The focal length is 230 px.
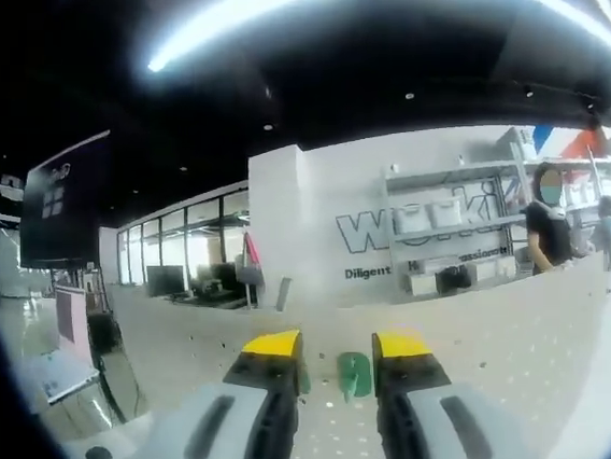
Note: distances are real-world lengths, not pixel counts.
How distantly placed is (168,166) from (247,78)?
2.108 meters

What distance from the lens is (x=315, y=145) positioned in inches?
117.92

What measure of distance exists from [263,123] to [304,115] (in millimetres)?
512

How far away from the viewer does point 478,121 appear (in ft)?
6.974

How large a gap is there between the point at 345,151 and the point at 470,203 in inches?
67.30

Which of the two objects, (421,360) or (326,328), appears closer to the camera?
(421,360)

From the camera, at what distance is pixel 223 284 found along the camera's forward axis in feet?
11.567

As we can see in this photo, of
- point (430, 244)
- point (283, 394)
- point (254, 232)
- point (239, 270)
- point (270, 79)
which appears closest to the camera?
point (283, 394)

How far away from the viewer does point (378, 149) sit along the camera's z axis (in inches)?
104.34

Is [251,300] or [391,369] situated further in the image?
[251,300]

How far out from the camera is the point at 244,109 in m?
2.224

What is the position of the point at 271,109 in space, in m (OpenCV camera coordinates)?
(-0.409, -1.321, 2.265)

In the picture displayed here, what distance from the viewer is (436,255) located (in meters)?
2.268

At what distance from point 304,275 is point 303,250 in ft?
0.926

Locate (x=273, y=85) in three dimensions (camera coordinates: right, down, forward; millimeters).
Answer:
(-358, -1420, 1933)

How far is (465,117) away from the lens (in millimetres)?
2130

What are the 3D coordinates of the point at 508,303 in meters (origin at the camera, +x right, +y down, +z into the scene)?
(0.146, 0.056, 0.111)

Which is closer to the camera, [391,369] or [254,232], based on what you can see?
[391,369]

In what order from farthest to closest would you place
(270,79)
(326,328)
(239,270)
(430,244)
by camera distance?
(239,270), (430,244), (270,79), (326,328)

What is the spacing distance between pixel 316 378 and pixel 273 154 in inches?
117.85

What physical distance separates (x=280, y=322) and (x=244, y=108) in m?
2.556

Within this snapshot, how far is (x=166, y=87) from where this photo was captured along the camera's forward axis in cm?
163.3

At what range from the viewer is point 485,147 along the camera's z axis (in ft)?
6.902
